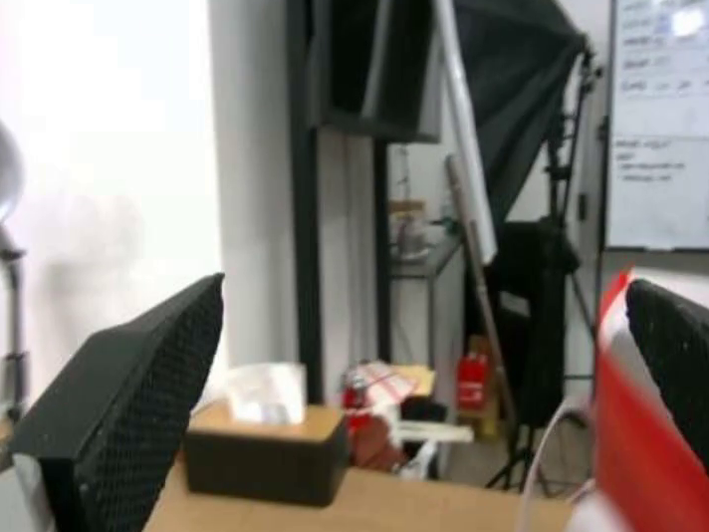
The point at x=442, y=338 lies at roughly 2.10 m from the camera.
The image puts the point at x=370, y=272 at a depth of 1.38 m.
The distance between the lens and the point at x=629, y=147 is 2.12 m.
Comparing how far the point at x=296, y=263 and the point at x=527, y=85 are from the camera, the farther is the point at x=527, y=85.
